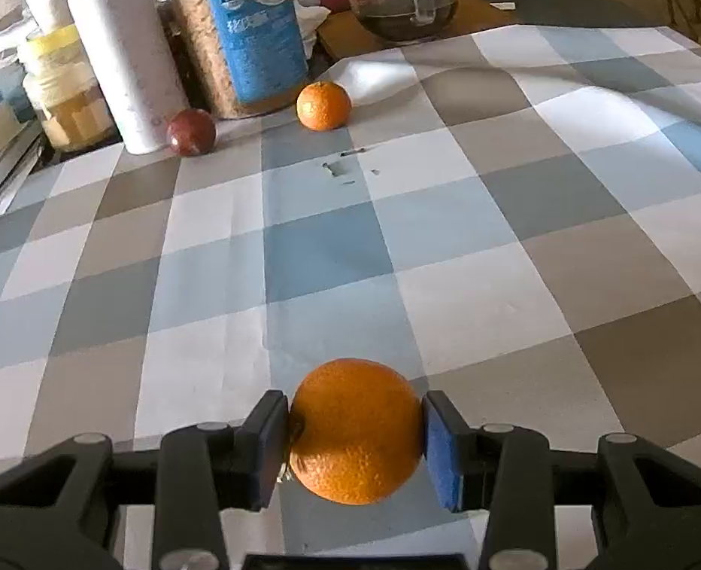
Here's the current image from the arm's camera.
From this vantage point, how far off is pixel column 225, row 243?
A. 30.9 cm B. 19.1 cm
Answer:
A
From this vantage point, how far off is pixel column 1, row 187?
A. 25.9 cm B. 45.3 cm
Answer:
B
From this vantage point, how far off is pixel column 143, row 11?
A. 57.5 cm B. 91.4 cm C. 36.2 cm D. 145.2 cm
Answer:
C
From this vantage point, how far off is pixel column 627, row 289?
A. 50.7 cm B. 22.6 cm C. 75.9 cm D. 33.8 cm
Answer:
B
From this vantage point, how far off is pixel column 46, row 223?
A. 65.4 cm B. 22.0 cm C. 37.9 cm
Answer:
C
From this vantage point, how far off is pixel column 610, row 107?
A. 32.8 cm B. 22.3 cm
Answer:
A
